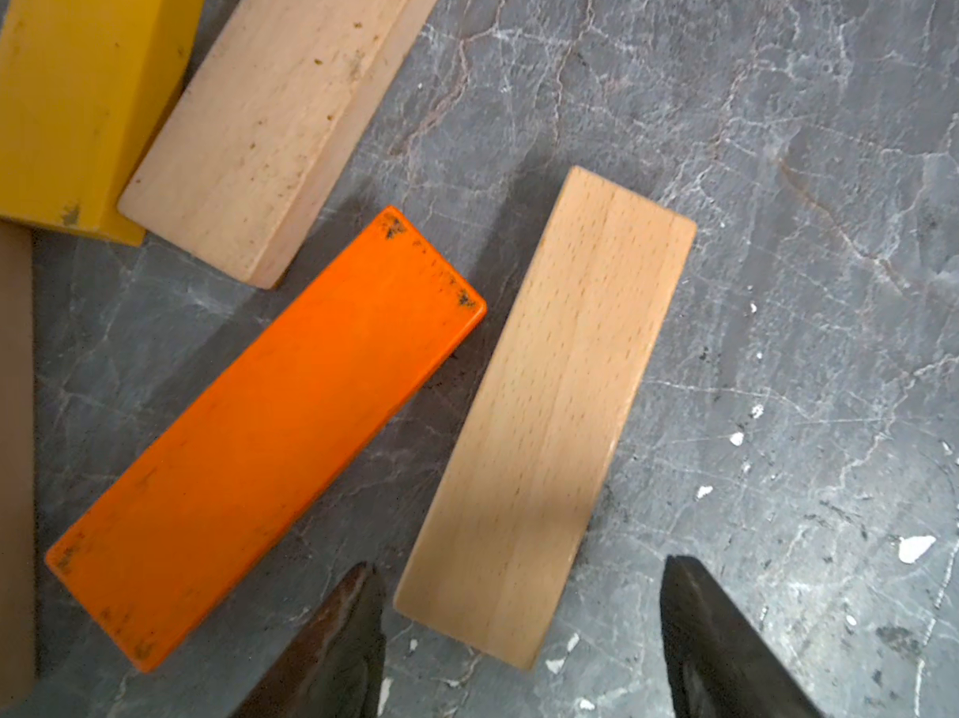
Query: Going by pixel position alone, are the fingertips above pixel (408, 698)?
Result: yes
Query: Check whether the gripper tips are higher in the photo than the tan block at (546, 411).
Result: no
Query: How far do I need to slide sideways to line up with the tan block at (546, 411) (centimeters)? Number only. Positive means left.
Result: -0.4
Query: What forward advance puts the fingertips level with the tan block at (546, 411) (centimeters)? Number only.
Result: 2.1
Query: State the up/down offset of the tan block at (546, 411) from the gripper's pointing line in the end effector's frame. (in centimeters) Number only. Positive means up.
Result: 2.3
